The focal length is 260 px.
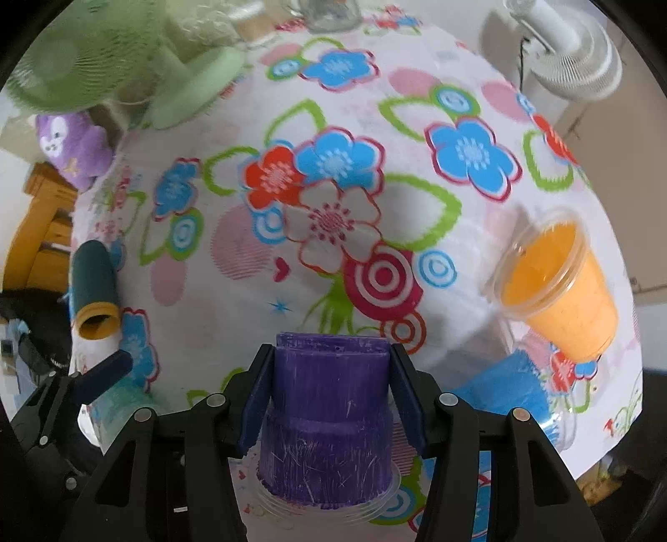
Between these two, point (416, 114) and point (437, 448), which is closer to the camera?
point (437, 448)

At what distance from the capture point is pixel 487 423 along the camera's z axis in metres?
0.066

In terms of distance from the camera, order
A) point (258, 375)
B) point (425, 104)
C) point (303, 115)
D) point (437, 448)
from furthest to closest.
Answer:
point (303, 115) > point (425, 104) > point (258, 375) > point (437, 448)

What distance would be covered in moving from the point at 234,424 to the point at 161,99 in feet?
1.418

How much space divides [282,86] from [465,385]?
1.071 ft

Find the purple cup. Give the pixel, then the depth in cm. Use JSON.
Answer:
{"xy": [329, 412], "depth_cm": 9.0}

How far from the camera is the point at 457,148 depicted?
168 millimetres

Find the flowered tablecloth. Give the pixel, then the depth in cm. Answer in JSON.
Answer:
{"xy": [333, 175], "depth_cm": 18.6}

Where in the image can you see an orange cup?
(559, 279)

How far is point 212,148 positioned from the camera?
8.73 inches

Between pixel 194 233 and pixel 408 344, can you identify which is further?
pixel 194 233

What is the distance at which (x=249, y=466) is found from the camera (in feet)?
0.554

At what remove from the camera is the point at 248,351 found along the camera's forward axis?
18.2 cm

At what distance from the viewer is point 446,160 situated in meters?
0.169

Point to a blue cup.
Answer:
(508, 387)

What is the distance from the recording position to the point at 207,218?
20.7cm

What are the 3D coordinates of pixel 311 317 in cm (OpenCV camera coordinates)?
(-1.4, 2.2, 17.5)

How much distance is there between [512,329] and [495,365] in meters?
0.027

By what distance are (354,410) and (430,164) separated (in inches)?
6.90

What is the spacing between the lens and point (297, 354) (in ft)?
0.316

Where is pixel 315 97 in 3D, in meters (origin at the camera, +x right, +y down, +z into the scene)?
(-0.015, -0.185, 0.204)
